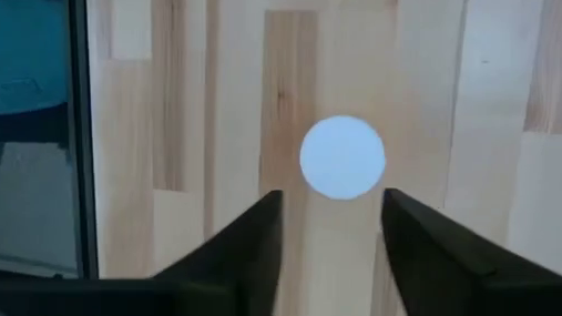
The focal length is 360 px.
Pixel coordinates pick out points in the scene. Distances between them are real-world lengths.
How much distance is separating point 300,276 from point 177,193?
0.117 meters

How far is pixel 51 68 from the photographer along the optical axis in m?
0.504

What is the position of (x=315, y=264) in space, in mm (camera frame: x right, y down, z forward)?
(27, 82, 279)

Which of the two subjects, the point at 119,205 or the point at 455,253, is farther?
the point at 119,205

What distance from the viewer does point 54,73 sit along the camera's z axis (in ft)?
1.656

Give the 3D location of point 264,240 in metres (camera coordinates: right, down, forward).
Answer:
(-0.003, 0.017, 0.075)

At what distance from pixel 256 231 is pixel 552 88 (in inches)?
9.29

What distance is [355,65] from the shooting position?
24.4 centimetres

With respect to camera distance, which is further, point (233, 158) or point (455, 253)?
point (233, 158)

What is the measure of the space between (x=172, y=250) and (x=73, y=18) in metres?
0.199

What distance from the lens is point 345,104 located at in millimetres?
250

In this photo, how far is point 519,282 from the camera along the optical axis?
55 millimetres

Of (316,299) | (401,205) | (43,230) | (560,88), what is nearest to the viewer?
(401,205)

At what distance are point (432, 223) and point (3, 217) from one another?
5.514 feet

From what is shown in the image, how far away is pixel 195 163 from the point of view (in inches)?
11.19

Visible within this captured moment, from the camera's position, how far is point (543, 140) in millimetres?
226

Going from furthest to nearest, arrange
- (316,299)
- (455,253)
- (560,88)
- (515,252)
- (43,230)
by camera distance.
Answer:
(43,230), (316,299), (515,252), (560,88), (455,253)

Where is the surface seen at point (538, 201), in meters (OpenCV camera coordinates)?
(0.174, 0.029, 0.234)

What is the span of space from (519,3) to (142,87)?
26.9cm

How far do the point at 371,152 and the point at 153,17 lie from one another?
7.62 inches

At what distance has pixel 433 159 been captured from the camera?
9.60 inches

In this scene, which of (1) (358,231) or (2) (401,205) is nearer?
(2) (401,205)

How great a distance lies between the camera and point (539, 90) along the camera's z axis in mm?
221
